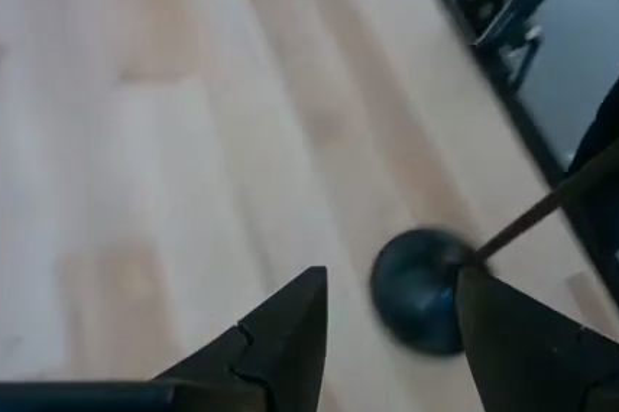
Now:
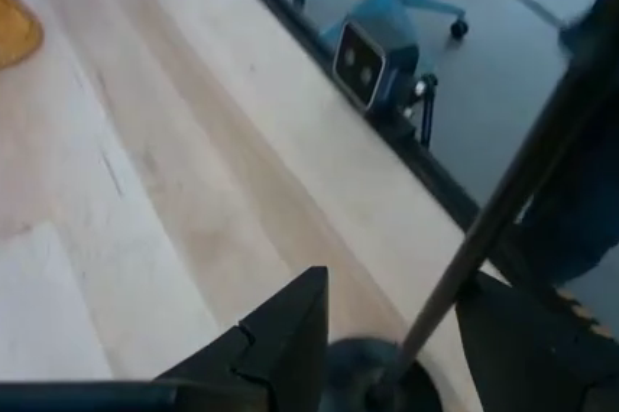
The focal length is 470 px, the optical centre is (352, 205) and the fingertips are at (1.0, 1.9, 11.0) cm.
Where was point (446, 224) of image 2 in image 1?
[523, 161]
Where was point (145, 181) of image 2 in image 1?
[276, 59]
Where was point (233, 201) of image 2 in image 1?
[348, 93]
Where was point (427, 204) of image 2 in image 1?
[509, 140]
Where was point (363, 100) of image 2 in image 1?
[476, 33]
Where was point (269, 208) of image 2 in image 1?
[378, 108]
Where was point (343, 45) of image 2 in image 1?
out of view
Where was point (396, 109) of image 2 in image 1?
[503, 48]
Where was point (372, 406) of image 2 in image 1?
[450, 275]
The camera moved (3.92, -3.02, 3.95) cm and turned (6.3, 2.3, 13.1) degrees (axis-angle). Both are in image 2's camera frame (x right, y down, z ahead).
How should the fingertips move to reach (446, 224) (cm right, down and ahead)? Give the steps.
In image 1: (523, 161)
Lens distortion: small
Corrected for the turn = (523, 161) rotated by (-6.3, -2.3, -13.1) degrees = (493, 178)
Shift in x = 493 - 446 = 47 px
Pixels from centre = 493 - 352 = 141 px
Depth = (focal length × move right - pixels from centre × move ahead) / shift = (470 × 3.92 - 141 × 3.95) / 47 = (1842.4 - 556.95) / 47 = 1285.45 / 47 = 27.4 cm
Right of the camera = (x - centre x) × depth / focal length = (446 - 352) × 27.4 / 470 = 5.5 cm
Down from the camera = (y - centre y) × depth / focal length = (224 - 205) × 27.4 / 470 = 1.1 cm
From the fingertips = (right, down, depth) - fingertips = (5.5, 1.1, 27.4) - (1.0, 1.9, 11.0) = (4.5, -0.8, 16.4) cm
Would the fingertips close on that exact spot? no
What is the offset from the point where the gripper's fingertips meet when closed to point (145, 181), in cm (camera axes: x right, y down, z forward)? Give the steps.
In image 1: (276, 59)
Lens distortion: small
Corrected for the turn = (276, 59) rotated by (-6.3, -2.3, -13.1) degrees = (234, 135)
Shift in x = 234 - 145 = 89 px
Pixels from centre = 234 - 352 = -118 px
Depth = (focal length × move right - pixels from centre × move ahead) / shift = (470 × 3.92 - (-118) × 3.95) / 89 = (1842.4 - (-466.1)) / 89 = 2308.5 / 89 = 25.9 cm
Right of the camera = (x - centre x) × depth / focal length = (145 - 352) × 25.9 / 470 = -11.4 cm
Down from the camera = (y - centre y) × depth / focal length = (181 - 205) × 25.9 / 470 = -1.3 cm
From the fingertips = (right, down, depth) - fingertips = (-11.4, -1.3, 25.9) - (1.0, 1.9, 11.0) = (-12.4, -3.2, 14.9) cm
Would the fingertips close on that exact spot? no
